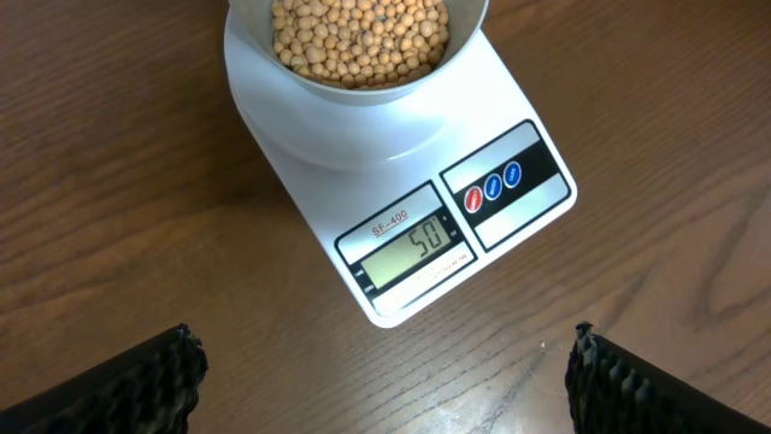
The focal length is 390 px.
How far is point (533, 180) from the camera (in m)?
0.237
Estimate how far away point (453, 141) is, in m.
0.231
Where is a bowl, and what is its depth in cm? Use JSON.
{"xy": [253, 22], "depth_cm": 17.9}
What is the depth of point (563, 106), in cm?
26.2
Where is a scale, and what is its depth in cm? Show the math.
Position in the image: (427, 179)
Edges: (286, 187), (497, 55)
Span in pixels = sqrt((497 - 286)^2 + (187 - 55)^2) = 249 px
True span: about 15.0 cm
Distance = focal length * true span / span in pixels = 390 * 15.0 / 249 = 23.5 cm
